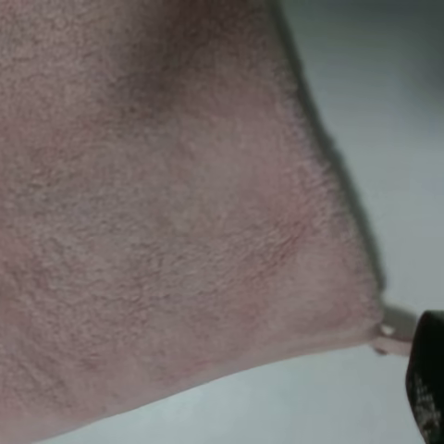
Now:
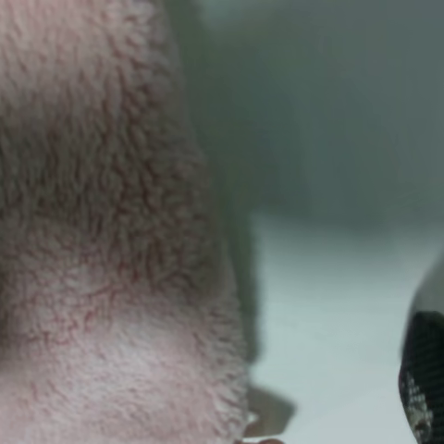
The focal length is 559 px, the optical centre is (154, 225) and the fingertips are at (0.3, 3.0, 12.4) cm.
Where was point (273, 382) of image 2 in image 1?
[401, 301]
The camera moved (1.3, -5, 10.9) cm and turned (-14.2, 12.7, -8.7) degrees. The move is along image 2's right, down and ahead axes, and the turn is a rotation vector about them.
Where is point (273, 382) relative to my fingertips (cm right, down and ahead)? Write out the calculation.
In image 1: (401, 301)
Lens distortion: small
Corrected for the turn = (401, 301) rotated by (14.2, -12.7, 8.7) degrees = (260, 186)
Disparity in y = 186 - 382 = -196 px
Pixels from centre = 186 - 225 = -39 px
Depth = (focal length * move down - pixels from centre * move ahead) / disparity = (559 * (-5) - (-39) * 10.9) / (-196) = (-2795 - (-425.1)) / (-196) = -2369.9 / (-196) = 12.1 cm
Right of the camera = (x - centre x) * depth / focal length = (273 - 154) * 12.1 / 559 = 2.6 cm
Down from the camera = (y - centre y) * depth / focal length = (382 - 225) * 12.1 / 559 = 3.4 cm
Offset = (right, down, depth) - fingertips = (2.6, 3.4, 12.1) - (0.3, 3.0, 12.4) = (2.3, 0.4, -0.3) cm
Is that point where the fingertips would close? maybe
